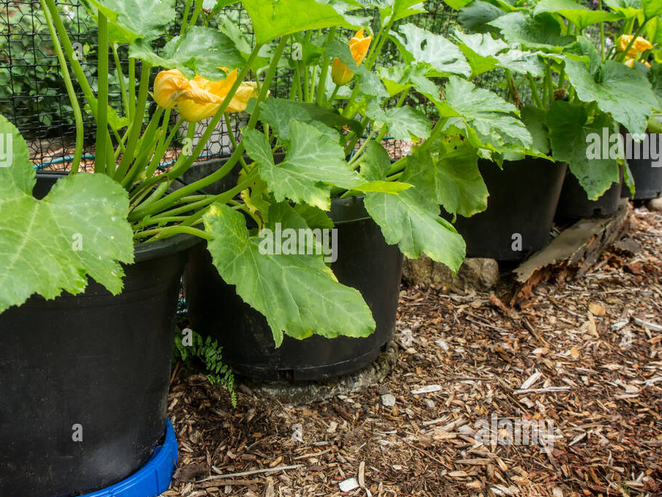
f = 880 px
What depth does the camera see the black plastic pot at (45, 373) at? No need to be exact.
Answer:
Roughly 1.2 m.
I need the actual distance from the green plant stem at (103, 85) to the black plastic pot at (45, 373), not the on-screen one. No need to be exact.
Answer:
Roughly 0.4 m.
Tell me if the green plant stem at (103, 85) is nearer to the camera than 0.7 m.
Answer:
No.
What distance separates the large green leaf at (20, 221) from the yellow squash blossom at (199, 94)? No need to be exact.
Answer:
Roughly 0.3 m.
